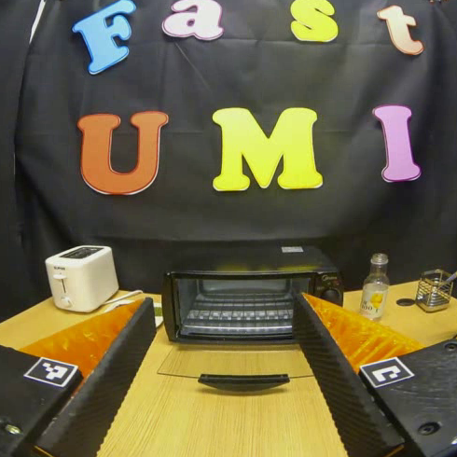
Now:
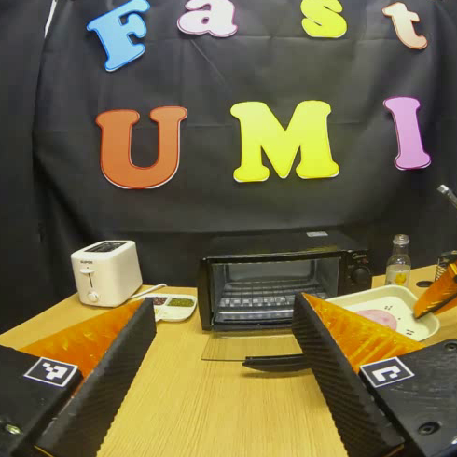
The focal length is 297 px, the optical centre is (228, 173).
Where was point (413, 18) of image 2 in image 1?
[409, 22]
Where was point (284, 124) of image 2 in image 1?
[268, 132]
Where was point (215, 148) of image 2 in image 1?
[196, 155]
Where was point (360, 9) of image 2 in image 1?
[353, 12]
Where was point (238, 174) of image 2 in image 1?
[217, 183]
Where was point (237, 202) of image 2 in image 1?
[216, 211]
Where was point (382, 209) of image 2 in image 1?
[367, 222]
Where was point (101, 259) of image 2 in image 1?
[74, 266]
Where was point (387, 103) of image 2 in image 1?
[377, 112]
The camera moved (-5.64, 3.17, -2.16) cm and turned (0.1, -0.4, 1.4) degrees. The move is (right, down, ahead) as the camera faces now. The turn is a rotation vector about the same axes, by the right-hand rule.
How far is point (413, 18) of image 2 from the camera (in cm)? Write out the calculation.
In image 1: (409, 22)
Lens distortion: too large to triangulate
Depth ≈ 90.5 cm
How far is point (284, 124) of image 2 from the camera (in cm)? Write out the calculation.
In image 1: (268, 132)
Lens distortion: too large to triangulate
Depth ≈ 95.8 cm
